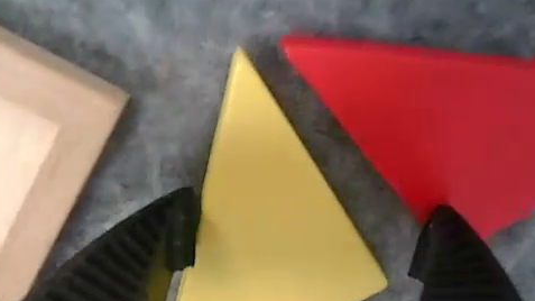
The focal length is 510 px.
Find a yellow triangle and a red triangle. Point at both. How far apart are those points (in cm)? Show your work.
Yellow triangle: pixel (251, 181), depth ≈ 11.0 cm
Red triangle: pixel (431, 126), depth ≈ 11.0 cm
Gap in the image plane ≈ 4.0 cm
Depth gap = 11.0 - 11.0 = 0.0 cm
Distance = sqrt(gap in the image plane^2 + depth gap^2) = sqrt(4.0^2 + 0.0^2) = 4.0 cm
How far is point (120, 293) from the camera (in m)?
0.09
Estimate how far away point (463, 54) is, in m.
0.11
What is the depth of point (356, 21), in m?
0.11
